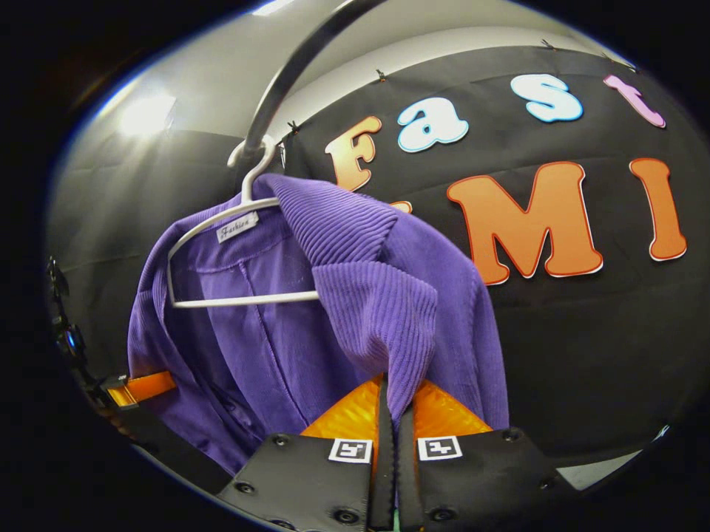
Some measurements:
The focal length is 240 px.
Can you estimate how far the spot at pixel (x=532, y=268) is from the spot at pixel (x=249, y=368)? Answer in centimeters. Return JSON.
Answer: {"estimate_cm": 61.1}
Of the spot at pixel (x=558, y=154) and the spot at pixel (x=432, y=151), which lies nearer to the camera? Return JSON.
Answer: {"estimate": "spot at pixel (x=558, y=154)"}
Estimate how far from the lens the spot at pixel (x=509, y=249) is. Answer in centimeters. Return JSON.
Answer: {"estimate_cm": 49.8}
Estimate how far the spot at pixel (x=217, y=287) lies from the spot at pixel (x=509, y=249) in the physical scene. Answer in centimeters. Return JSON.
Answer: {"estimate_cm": 60.0}
